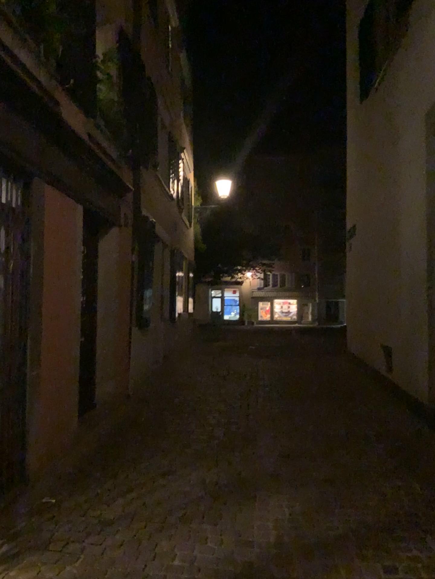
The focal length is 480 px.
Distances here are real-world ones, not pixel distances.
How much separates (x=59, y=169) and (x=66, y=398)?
1803 mm

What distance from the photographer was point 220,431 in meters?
4.57

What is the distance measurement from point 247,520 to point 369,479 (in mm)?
1062

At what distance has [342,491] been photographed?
10.7ft

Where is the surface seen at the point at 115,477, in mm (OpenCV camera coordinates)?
(-722, 1389, 3459)

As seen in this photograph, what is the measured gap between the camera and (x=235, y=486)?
3361 millimetres

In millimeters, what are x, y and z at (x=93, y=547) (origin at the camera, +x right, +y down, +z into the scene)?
(-655, 1400, 2562)

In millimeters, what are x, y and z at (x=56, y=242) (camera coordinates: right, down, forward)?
(-1217, -314, 3682)

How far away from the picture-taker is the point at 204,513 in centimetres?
296

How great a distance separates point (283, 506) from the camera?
10.0 feet

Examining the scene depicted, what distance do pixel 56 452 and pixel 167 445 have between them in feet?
3.04

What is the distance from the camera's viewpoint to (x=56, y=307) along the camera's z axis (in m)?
3.69

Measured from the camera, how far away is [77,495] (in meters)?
3.14

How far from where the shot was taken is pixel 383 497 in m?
3.15

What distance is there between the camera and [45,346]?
3.56m
